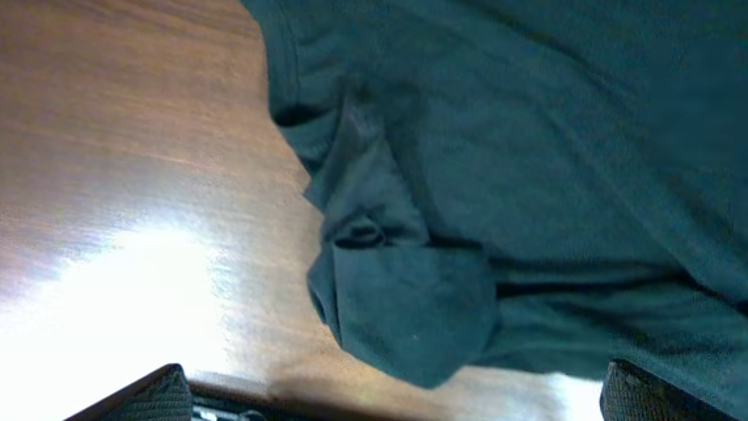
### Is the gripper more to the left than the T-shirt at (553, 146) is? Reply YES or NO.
YES.

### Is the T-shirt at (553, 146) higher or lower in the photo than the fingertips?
Higher.

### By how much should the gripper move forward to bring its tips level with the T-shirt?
25.8 centimetres.

